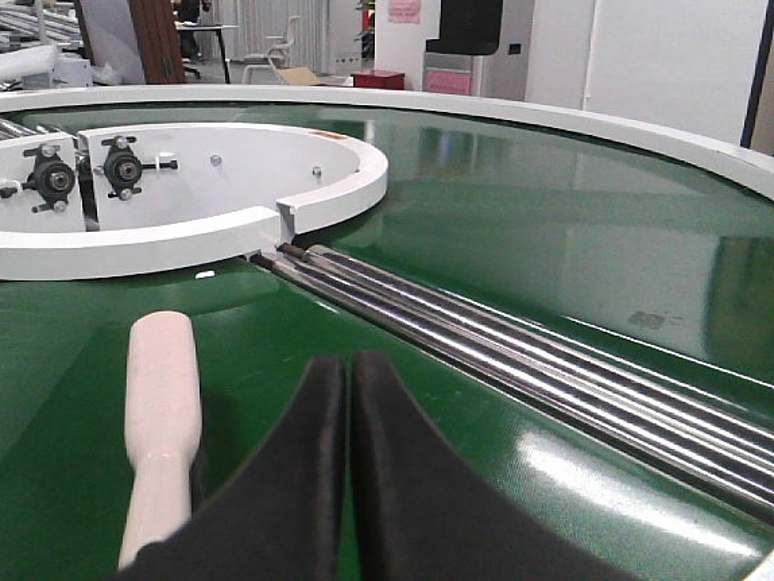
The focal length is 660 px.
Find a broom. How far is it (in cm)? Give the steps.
Pixel: (161, 391)
Edge pixels: (124, 439), (198, 442)
Size in pixels = sqrt((198 - 124)^2 + (442 - 439)^2) = 74 px
Actual size ≈ 3.7 cm
Distance from the camera = focal length * actual size / size in pixels = 660 * 3.7 / 74 = 33.0 cm
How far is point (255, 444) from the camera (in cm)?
40.1
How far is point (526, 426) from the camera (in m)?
0.42
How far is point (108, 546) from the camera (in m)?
0.33
